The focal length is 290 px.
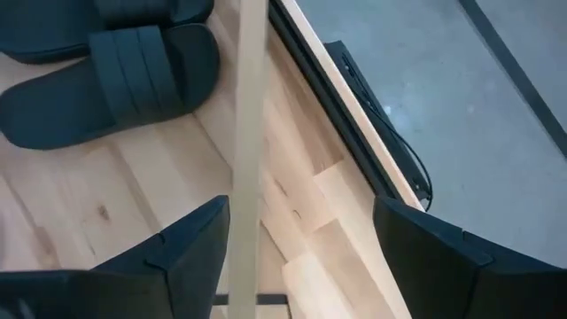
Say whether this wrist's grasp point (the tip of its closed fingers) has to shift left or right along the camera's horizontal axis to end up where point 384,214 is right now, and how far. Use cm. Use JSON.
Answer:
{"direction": "right", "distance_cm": 2.4}

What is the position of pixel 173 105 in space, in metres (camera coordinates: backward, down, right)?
(-0.312, -0.059, -0.119)

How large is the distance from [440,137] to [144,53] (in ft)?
4.244

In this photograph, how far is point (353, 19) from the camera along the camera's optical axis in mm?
1313

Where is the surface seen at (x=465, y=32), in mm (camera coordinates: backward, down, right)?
(-1348, -599, 867)

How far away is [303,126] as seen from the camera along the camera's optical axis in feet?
1.130

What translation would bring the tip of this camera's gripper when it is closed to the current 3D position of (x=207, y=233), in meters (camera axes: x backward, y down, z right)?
(0.030, 0.002, -0.031)

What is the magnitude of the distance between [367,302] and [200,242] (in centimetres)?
31.2

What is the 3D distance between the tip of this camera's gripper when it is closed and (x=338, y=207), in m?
0.237

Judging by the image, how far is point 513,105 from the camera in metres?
1.319

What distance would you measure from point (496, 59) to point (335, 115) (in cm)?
144.2

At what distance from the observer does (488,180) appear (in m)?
1.270

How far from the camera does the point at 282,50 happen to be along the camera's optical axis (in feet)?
1.158

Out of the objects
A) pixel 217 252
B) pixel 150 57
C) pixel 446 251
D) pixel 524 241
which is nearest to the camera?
pixel 446 251

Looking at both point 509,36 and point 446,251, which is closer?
point 446,251

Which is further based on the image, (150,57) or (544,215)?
(544,215)

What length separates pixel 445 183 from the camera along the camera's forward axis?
125.1cm

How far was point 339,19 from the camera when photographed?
4.295 ft

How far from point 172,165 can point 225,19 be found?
18.9 cm

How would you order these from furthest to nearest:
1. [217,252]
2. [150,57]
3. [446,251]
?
1. [150,57]
2. [217,252]
3. [446,251]

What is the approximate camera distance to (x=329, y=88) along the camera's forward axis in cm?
33.9

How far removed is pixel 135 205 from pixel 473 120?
144.1cm

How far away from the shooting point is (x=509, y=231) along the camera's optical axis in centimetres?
125.1

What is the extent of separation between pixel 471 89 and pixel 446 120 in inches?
8.00

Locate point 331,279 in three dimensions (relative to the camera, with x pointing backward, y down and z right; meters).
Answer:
(-0.326, 0.137, 0.056)

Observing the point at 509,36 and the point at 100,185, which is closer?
the point at 100,185

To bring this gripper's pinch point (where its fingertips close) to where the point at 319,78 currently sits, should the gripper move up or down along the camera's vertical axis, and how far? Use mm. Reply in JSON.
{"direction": "up", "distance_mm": 114}
